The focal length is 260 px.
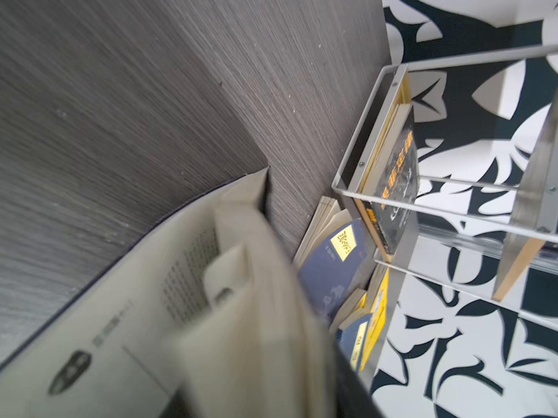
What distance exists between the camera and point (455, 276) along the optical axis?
0.894 meters

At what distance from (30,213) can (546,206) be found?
36.0cm

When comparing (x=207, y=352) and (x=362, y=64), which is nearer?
(x=207, y=352)

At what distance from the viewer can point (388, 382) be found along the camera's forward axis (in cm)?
85.5

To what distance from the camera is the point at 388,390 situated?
2.776 feet

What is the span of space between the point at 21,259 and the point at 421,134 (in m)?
0.671

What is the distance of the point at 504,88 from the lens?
0.435 m

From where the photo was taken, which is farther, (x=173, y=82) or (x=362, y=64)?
(x=362, y=64)

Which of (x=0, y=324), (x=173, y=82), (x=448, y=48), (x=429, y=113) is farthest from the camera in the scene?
(x=429, y=113)

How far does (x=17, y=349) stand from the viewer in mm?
127

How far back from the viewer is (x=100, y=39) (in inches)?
4.94

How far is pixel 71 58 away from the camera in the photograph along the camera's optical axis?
118 mm

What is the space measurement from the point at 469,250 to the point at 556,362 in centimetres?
32.1

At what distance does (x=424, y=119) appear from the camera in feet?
1.813

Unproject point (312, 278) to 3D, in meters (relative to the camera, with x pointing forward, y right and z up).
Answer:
(0.337, 0.042, -0.083)

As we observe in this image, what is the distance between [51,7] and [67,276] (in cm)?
12.2

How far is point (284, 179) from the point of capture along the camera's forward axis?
0.269 meters

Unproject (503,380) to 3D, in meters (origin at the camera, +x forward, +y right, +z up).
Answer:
(0.744, 0.608, -0.436)

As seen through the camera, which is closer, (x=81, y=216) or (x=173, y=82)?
(x=81, y=216)

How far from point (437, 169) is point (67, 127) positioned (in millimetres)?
749

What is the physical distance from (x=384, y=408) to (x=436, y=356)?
22.1cm

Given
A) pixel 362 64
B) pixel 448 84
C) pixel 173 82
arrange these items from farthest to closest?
pixel 448 84, pixel 362 64, pixel 173 82

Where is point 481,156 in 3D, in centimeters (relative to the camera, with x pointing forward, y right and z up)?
(58.1, 43.8, 10.7)
